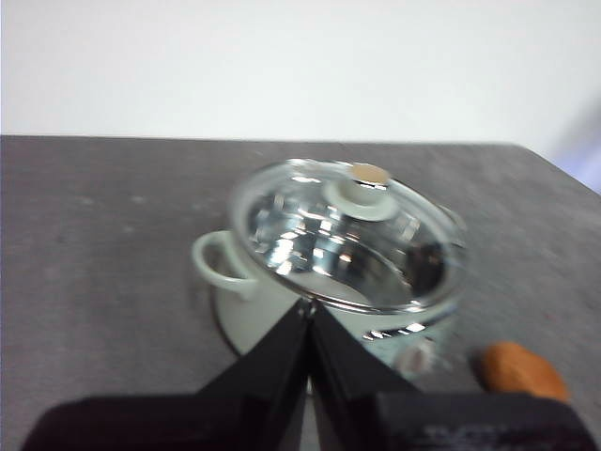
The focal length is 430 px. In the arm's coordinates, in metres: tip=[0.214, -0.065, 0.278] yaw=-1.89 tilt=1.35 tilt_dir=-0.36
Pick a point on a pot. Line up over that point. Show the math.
Pot: at (328, 282)
Spot straight below the gripper: below the image
Offset right in the image: about 0.074 m
Offset up in the image: about 0.308 m
Image right, in the arm's axes = (cos(yaw), sin(yaw)) = (cos(-1.89), sin(-1.89)) = (-0.314, -0.949)
Image up, in the arm's axes = (-sin(yaw), cos(yaw)) = (0.949, -0.314)
Move = offset right * image right + offset up * image up = 0.074 * (-0.314, -0.949) + 0.308 * (0.949, -0.314) = (0.269, -0.167) m
New position = tip + move = (0.214, -0.065) + (0.269, -0.167) = (0.483, -0.232) m
Distance to move = sqrt(0.269^2 + (-0.167)^2) = 0.317 m
Lined up already (within 0.02 m)? 0.317 >= 0.02, so no
